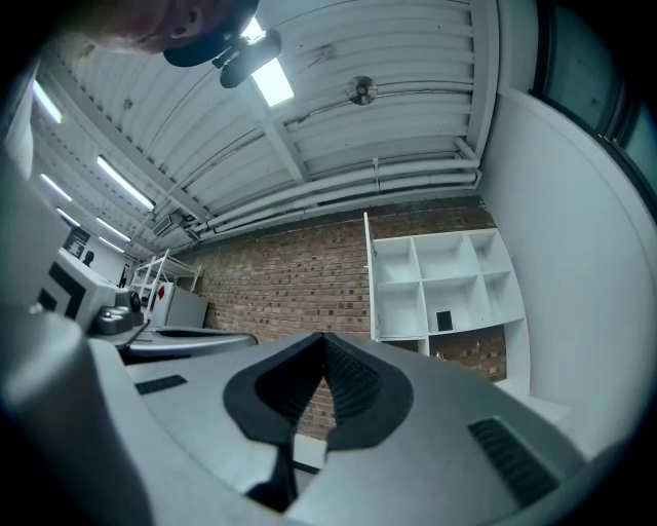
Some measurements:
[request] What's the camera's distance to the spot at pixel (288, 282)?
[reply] I'd say 150.3 cm.
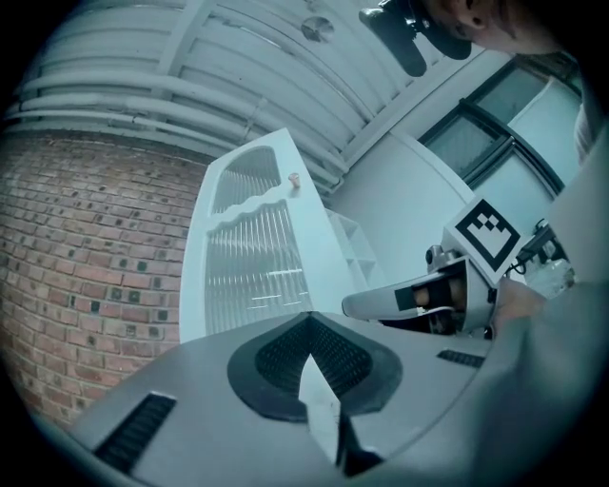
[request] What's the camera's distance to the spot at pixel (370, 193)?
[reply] I'd say 130.8 cm.
